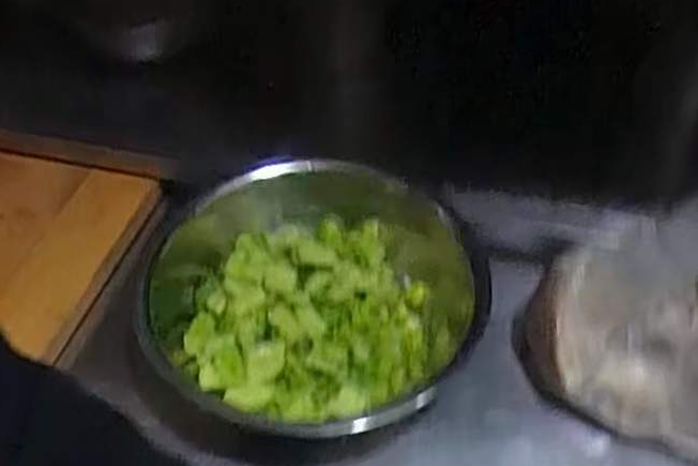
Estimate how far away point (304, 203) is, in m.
0.595
